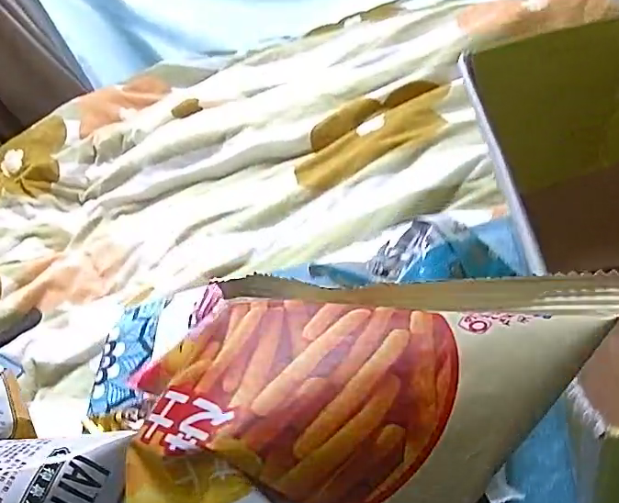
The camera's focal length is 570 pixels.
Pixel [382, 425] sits 4 in from the camera.
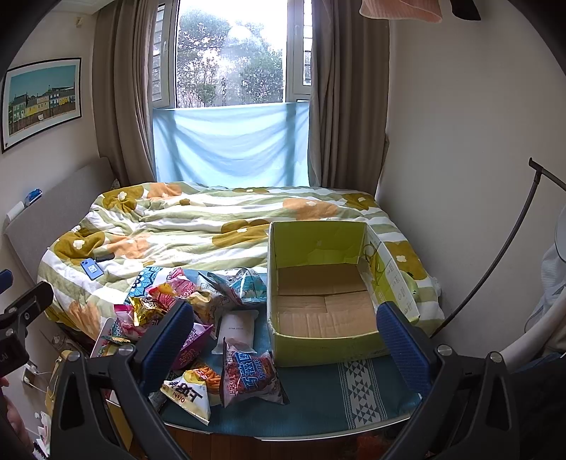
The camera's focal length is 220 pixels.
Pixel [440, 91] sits 24 in from the camera.
